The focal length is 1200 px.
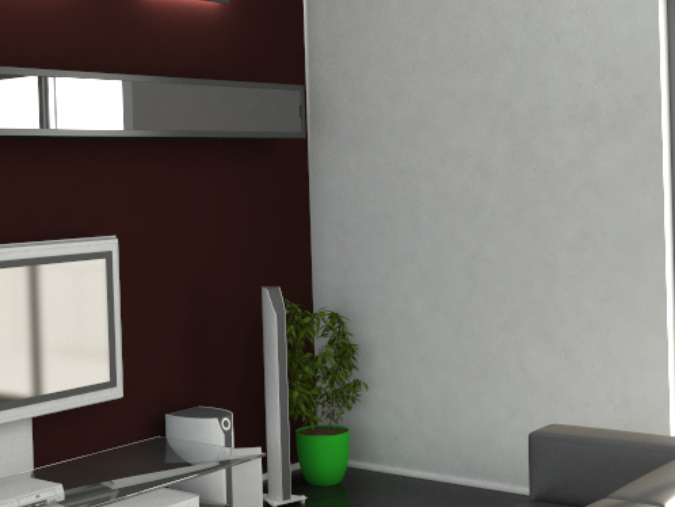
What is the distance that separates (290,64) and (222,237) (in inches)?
47.6

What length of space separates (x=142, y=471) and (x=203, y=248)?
1.50m

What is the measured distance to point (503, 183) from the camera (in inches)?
259

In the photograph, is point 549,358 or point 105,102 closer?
point 105,102

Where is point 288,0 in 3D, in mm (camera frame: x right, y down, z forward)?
(-299, -1529, 7200)

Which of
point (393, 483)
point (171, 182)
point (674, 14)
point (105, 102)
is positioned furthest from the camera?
point (393, 483)

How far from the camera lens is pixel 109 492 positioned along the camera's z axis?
5192mm

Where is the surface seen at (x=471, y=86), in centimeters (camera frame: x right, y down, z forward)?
(74, -93, 666)

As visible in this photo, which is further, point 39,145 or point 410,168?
point 410,168

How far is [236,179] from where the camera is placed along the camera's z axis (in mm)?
6858

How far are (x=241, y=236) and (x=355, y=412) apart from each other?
1306 mm

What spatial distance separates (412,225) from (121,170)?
1.77 meters

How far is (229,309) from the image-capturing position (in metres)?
6.83

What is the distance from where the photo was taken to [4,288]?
534cm

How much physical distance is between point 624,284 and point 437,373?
126 centimetres

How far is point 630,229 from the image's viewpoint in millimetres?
6166

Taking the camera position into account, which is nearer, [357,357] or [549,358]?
[549,358]

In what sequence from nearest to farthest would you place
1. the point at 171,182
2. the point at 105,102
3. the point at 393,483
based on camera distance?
the point at 105,102 < the point at 171,182 < the point at 393,483

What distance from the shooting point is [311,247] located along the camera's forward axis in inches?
292

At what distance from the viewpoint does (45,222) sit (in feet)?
18.9

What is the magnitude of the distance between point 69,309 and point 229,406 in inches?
58.8

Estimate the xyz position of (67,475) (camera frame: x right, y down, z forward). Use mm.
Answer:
(-1240, 1014, 5518)

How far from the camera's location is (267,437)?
258 inches
